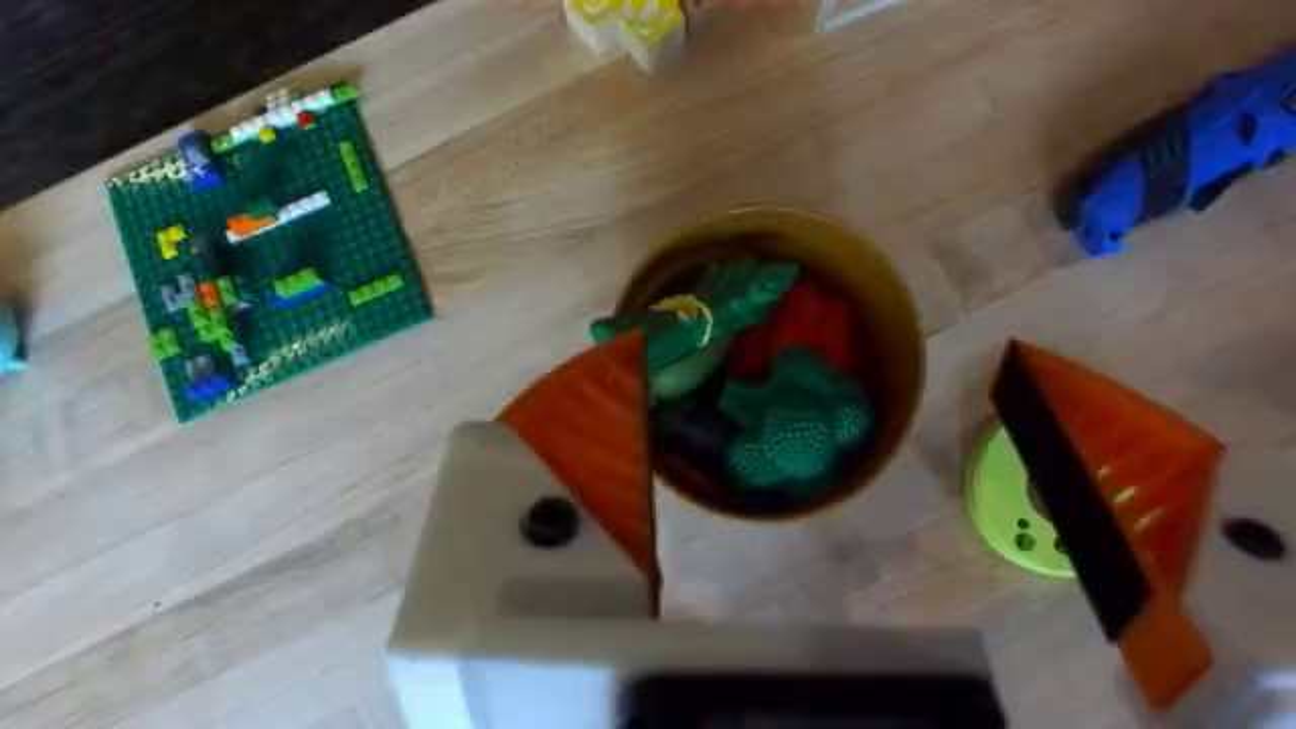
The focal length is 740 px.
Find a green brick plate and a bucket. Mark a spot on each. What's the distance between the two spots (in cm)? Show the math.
Green brick plate: pixel (266, 241), depth: about 46.1 cm
Bucket: pixel (894, 333), depth: about 35.7 cm
Offset across the image: about 36.2 cm
Depth offset = 46.1 - 35.7 = 10.4 cm
Straight-line distance = sqrt(offset across the image^2 + depth offset^2) = sqrt(36.2^2 + 10.4^2) = 37.7 cm
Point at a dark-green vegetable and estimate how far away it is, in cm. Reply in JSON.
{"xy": [721, 304], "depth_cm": 36.6}
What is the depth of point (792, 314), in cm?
37.1
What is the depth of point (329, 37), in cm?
141.4
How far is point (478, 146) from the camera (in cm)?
47.4
